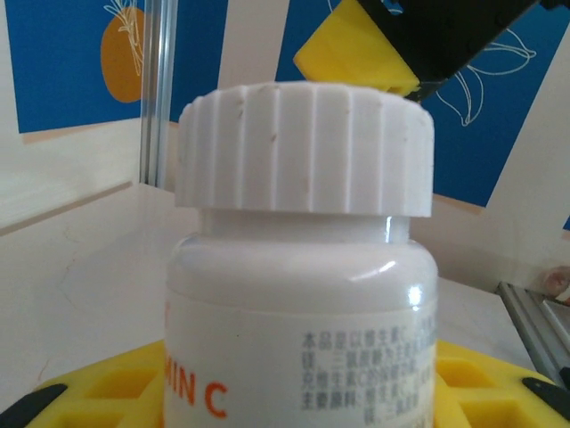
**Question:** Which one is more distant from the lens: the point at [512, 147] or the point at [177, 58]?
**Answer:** point at [177, 58]

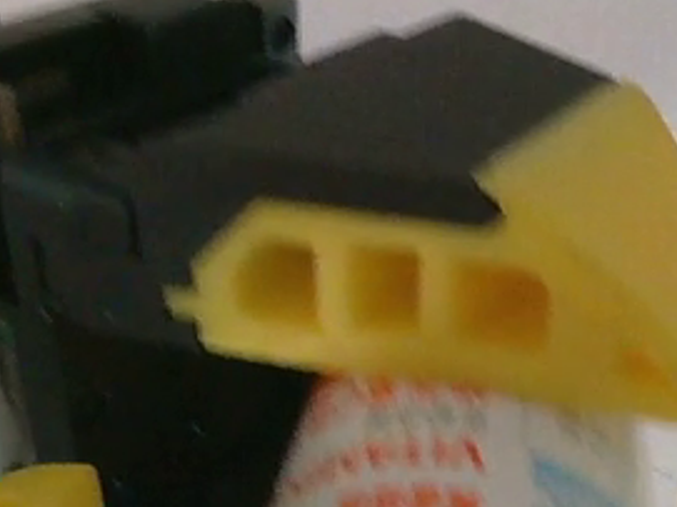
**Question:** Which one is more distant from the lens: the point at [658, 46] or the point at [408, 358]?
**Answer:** point at [658, 46]

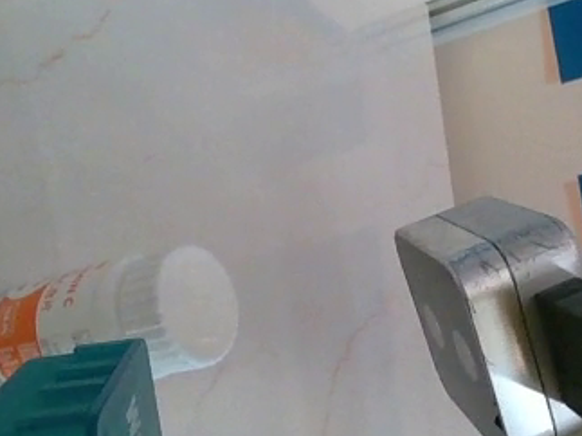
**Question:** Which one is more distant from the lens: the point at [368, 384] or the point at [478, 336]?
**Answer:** point at [368, 384]

